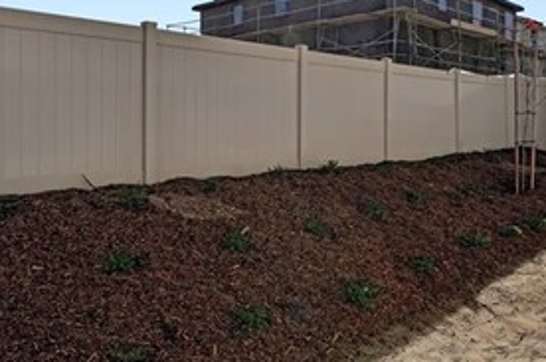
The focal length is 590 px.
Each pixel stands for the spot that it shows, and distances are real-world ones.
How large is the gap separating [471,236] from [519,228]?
1.28m

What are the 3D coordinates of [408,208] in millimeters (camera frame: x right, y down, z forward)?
(1847, 351, 7968)

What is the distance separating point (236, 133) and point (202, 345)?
3739 millimetres

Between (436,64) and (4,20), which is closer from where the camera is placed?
(4,20)

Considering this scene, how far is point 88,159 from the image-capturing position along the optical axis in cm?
611

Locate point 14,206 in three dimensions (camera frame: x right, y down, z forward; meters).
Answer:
(-2.23, 0.20, 5.28)

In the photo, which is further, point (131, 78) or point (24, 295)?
point (131, 78)

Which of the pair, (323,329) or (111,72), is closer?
(323,329)

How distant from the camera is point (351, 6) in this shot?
987 inches

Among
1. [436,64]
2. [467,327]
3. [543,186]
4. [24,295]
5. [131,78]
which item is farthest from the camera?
[436,64]

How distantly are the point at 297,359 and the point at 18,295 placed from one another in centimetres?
201

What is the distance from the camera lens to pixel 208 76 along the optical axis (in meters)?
7.20

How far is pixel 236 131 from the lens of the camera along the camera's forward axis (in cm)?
758

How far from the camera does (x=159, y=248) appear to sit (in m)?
5.22

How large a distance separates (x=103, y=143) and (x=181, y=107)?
3.49ft

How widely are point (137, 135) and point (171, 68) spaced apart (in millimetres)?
883

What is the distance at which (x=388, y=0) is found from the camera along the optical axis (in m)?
23.7

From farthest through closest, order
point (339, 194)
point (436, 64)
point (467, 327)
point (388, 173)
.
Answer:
point (436, 64)
point (388, 173)
point (339, 194)
point (467, 327)

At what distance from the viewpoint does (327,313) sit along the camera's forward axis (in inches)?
201

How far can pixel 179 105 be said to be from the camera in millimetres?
6868

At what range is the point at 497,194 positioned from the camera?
385 inches

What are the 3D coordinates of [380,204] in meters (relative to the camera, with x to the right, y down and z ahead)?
(1.43, 0.29, 7.76)

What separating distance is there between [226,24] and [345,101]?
76.6 ft
